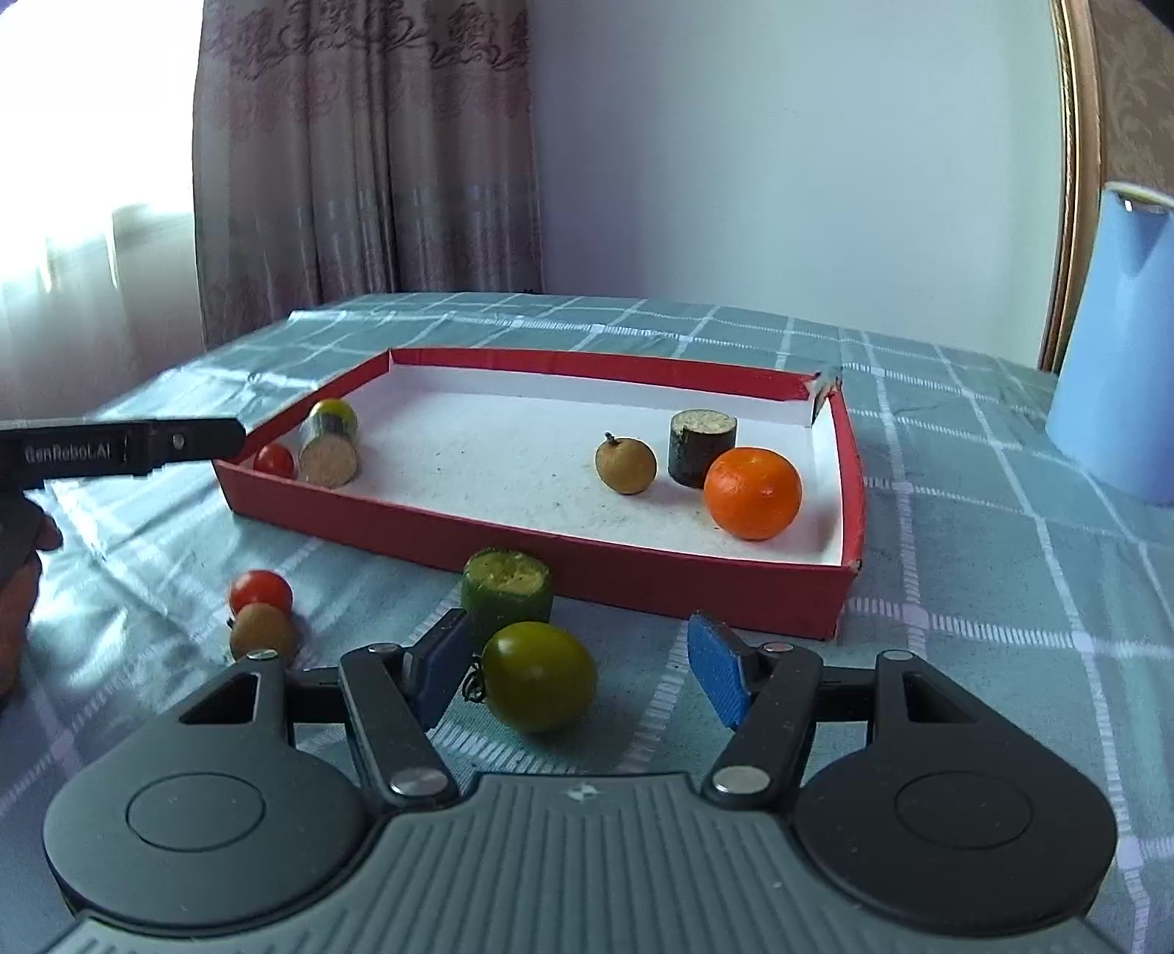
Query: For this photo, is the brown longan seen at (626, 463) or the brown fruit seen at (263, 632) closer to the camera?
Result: the brown fruit
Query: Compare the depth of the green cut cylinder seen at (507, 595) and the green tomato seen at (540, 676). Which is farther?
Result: the green cut cylinder
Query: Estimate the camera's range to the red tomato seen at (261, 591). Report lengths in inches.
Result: approximately 7 in
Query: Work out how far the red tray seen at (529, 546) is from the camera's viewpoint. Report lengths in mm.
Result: approximately 195 mm
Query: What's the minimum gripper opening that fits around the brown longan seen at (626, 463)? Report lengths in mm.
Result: approximately 31 mm
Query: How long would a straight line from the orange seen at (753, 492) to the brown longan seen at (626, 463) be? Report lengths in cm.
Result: approximately 6 cm
